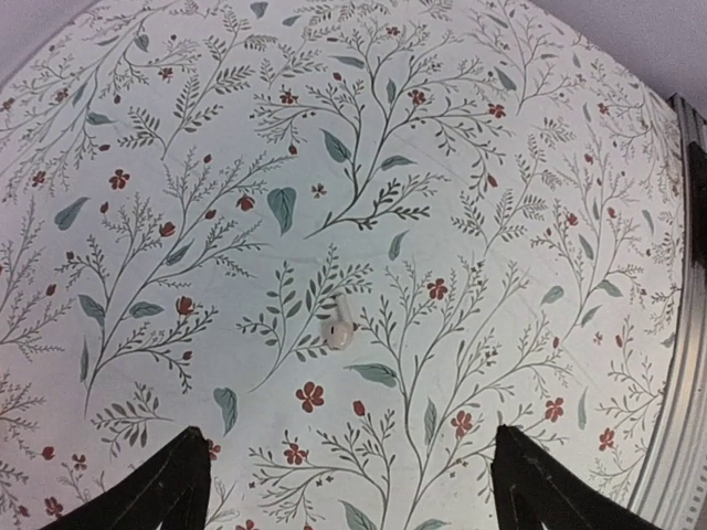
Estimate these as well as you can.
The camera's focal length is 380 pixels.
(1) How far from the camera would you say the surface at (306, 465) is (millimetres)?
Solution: 195mm.
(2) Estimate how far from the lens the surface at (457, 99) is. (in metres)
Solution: 0.297m.
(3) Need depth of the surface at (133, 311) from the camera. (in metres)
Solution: 0.208m.
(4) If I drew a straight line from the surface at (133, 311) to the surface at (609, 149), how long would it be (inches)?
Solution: 17.3in.
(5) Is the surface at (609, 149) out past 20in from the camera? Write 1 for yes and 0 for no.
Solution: 0
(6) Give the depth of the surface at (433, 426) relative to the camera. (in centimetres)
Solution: 21.1cm.
